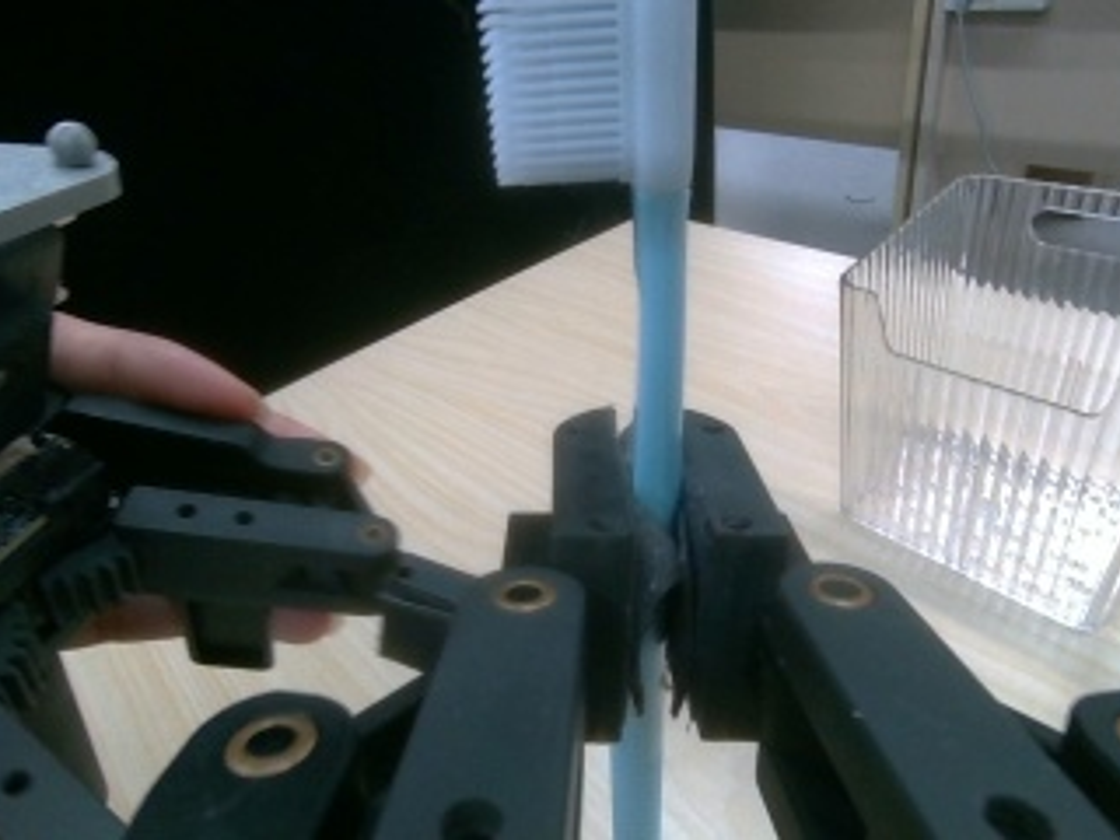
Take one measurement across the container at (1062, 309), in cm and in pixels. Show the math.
Real size ~ 14.3 cm
Edges: (936, 562), (1112, 193)
Size in the image = sqrt((1112 - 936)**2 + (562 - 193)**2) = 409 px
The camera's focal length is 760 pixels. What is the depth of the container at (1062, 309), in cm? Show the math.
Depth = focal length * real size / size in the image = 760 * 14.3 / 409 = 26.6 cm
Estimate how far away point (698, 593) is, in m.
0.077
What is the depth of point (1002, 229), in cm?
29.2
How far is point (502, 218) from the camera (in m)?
0.842
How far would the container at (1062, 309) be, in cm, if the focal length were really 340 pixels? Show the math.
Depth = focal length * real size / size in the image = 340 * 14.3 / 409 = 11.9 cm
